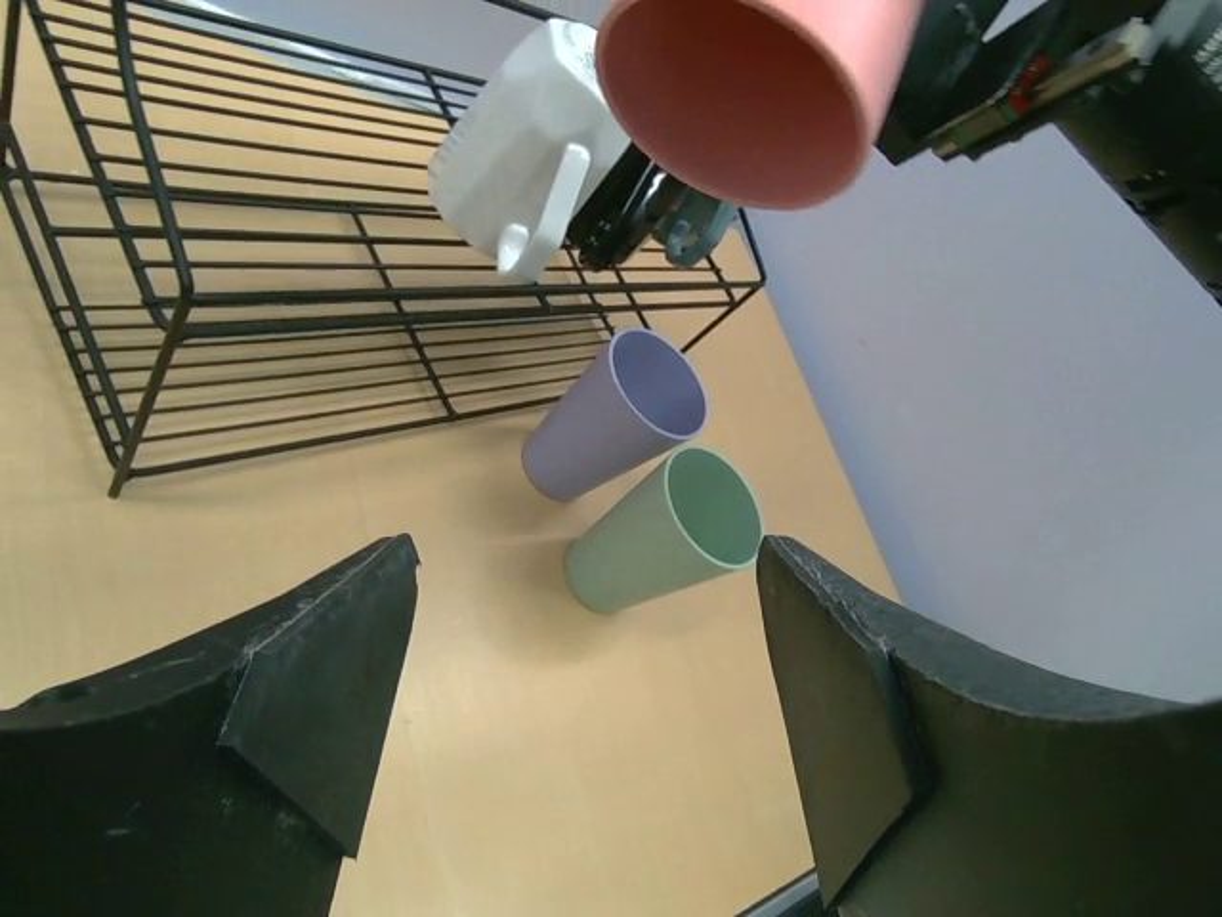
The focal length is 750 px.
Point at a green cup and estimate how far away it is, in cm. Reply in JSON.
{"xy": [646, 553], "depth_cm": 47.1}
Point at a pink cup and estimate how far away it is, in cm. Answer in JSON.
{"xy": [757, 100], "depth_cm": 21.4}
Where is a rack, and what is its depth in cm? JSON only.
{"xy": [252, 277], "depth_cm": 48.1}
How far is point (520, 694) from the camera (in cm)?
47.1
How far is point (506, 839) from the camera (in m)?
0.423
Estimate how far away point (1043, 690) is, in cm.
7.1
